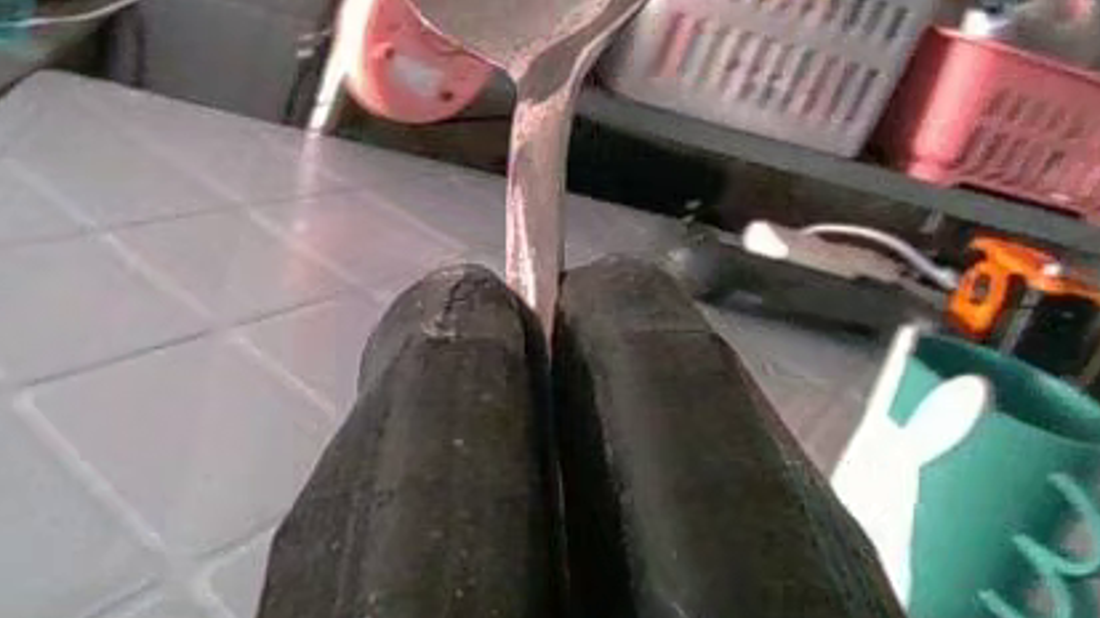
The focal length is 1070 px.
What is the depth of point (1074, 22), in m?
0.960
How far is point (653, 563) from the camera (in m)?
0.060
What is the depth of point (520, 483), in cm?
6.5
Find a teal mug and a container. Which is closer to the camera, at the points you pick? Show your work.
Teal mug: at (1016, 528), depth: about 36.5 cm
Container: at (992, 115), depth: about 86.5 cm
Depths: 36.5 < 86.5
Closer: teal mug
